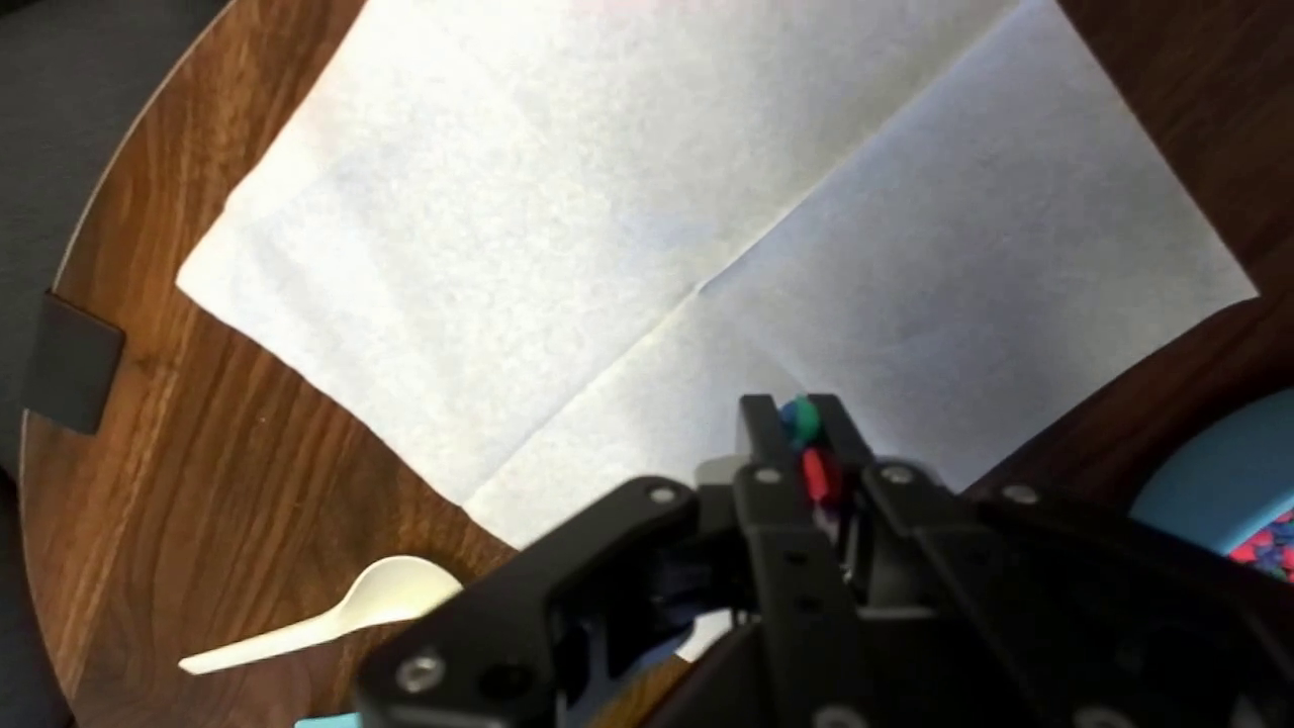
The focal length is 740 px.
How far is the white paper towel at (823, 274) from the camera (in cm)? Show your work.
Real span ≈ 33.1 cm
Endpoints: (179, 274), (1245, 274)
Apparent span = 1245 - 179 = 1066 px
Depth = focal length · real span / apparent span = 740 · 33.1 / 1066 = 23.0 cm
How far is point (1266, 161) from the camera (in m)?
0.207
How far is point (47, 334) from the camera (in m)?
0.254
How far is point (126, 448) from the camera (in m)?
0.277
